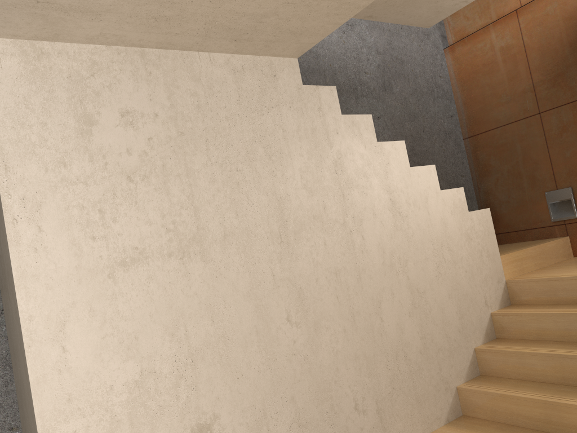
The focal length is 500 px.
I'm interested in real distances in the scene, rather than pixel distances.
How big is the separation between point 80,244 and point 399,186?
1956mm

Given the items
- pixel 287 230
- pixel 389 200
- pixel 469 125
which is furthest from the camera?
pixel 469 125

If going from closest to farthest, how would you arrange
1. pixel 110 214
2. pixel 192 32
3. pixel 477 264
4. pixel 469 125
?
1. pixel 110 214
2. pixel 192 32
3. pixel 477 264
4. pixel 469 125

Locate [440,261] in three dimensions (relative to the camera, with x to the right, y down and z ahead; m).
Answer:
(1.00, 0.30, 3.30)

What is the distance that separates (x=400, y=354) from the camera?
297 centimetres

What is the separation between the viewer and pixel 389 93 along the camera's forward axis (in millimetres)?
4467

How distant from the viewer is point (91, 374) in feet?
6.70

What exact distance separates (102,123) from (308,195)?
113 centimetres

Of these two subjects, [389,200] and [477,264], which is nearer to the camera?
[389,200]

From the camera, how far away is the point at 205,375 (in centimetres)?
230

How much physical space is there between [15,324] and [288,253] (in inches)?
51.4

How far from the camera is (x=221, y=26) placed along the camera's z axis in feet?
7.63

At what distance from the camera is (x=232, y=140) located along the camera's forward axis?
8.47 feet

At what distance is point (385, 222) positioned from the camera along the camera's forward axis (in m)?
3.08

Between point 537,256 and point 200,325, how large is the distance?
2849 mm

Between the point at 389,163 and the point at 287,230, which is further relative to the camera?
the point at 389,163

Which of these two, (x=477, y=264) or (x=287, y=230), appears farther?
(x=477, y=264)

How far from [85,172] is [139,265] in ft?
1.51

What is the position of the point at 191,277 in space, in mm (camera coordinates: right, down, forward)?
(-455, 284, 2339)

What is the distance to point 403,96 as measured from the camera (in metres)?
4.56

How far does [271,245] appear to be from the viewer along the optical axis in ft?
8.55

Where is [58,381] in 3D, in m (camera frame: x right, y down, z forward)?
(-0.91, 0.65, 1.97)

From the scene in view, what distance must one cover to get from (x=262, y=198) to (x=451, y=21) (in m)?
3.50
